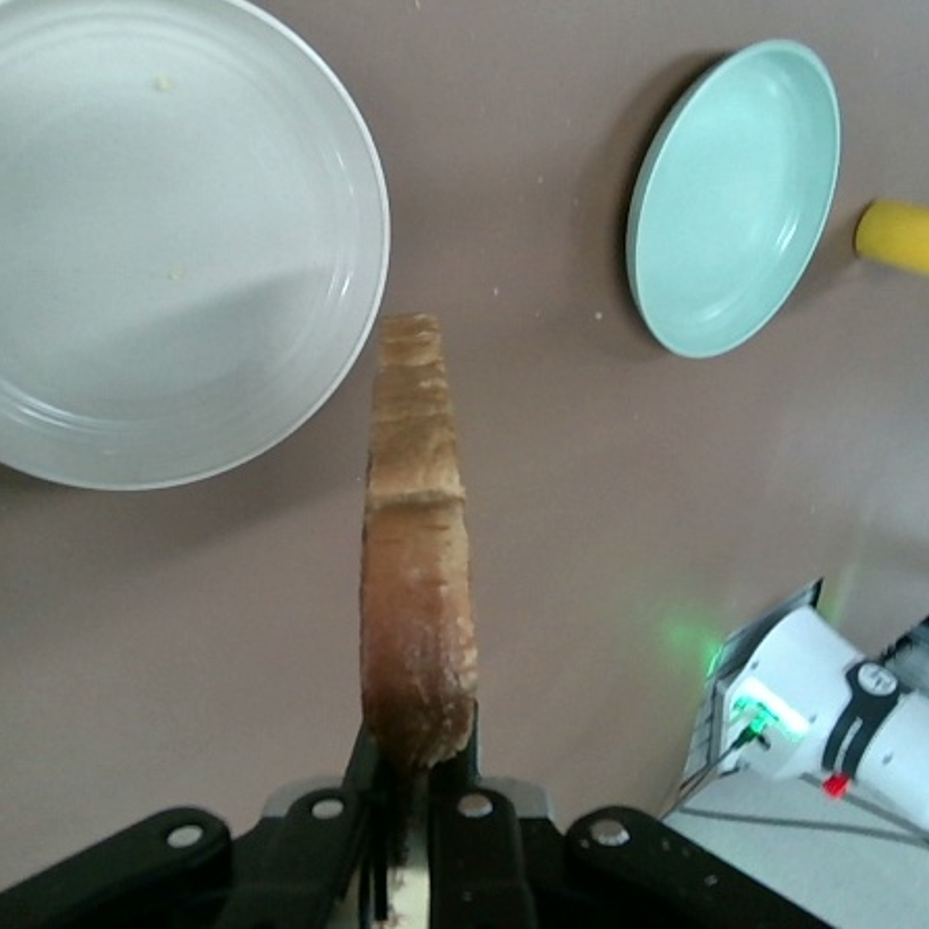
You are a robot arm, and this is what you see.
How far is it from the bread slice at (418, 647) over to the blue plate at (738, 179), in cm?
Straight-line distance, the bread slice at (418, 647) to the blue plate at (738, 179): 50.1 centimeters.
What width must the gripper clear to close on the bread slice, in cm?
A grasp on the bread slice requires a jaw opening of about 1.7 centimeters.
